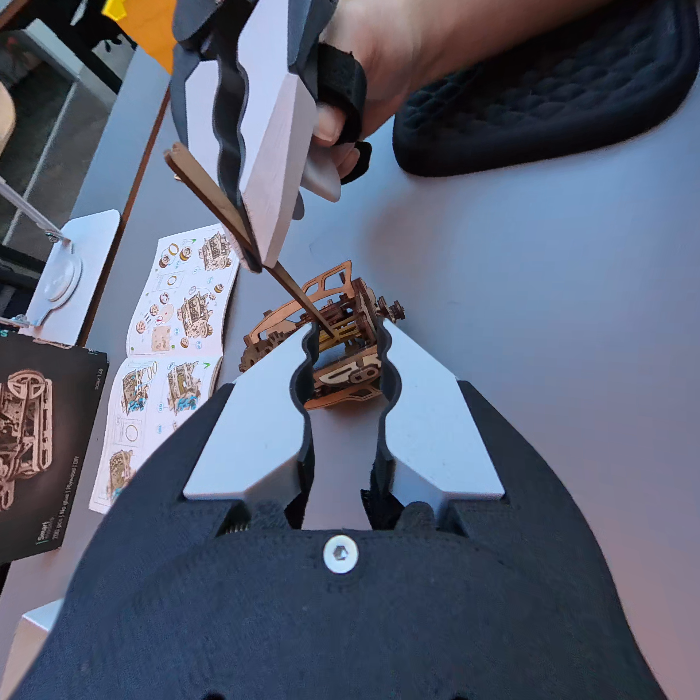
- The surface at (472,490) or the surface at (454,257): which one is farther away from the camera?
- The surface at (454,257)
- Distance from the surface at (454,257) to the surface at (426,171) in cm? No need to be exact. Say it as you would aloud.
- Eight centimetres
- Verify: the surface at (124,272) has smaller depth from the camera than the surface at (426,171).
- No
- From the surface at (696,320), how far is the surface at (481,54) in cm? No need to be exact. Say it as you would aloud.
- Twenty-one centimetres
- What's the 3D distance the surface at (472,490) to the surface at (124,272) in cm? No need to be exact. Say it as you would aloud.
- Forty-seven centimetres
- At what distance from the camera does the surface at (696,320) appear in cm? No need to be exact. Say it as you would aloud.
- Fifteen centimetres
